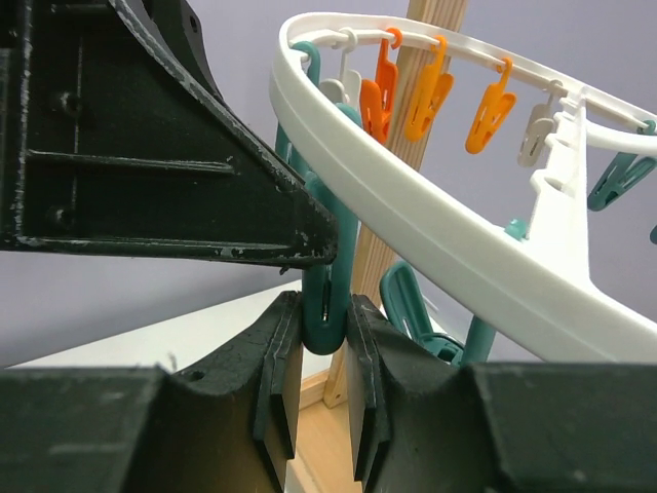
* **end effector tip to the hanging teal clip leg at column 325, row 331 distance:** 29mm.
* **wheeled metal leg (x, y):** Wheeled metal leg not visible.
